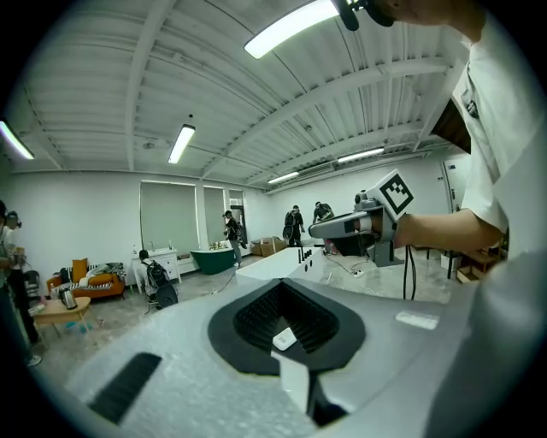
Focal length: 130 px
Would you say the spot at pixel column 323, row 271 or the spot at pixel column 220, row 180 is farther from the camera?
Answer:
spot at pixel column 220, row 180
Would you say the spot at pixel column 229, row 192 or the spot at pixel column 255, row 153 is farther from the camera?
Answer:
spot at pixel column 229, row 192
Would you say the spot at pixel column 300, row 119 or the spot at pixel column 338, row 237 is farther from the camera?
Answer:
spot at pixel column 300, row 119
Compute the depth of the spot at pixel column 182, row 222 in camera coordinates. Measure in meters. Leave out the unit.
Answer:
3.24
